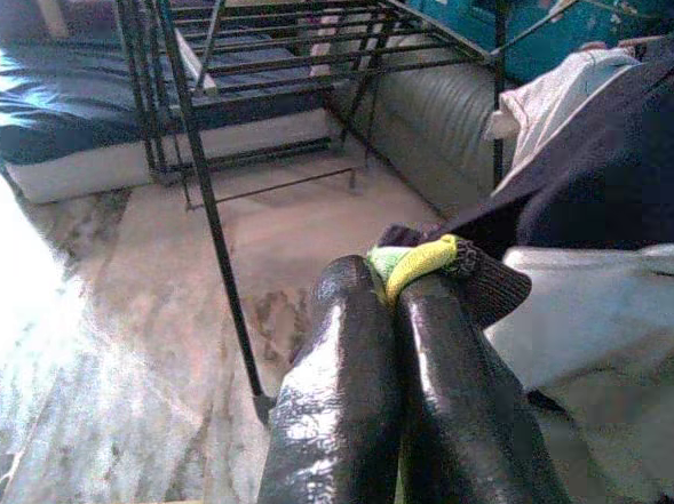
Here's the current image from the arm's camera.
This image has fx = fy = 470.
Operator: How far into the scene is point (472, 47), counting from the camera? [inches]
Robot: 32.5 in.
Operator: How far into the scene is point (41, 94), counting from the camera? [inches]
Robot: 46.2 in.
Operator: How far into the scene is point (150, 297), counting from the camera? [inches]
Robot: 39.9 in.
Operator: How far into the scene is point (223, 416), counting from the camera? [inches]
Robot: 32.8 in.
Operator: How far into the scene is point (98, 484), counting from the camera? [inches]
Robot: 29.1 in.
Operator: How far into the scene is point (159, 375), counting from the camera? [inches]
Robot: 34.7 in.
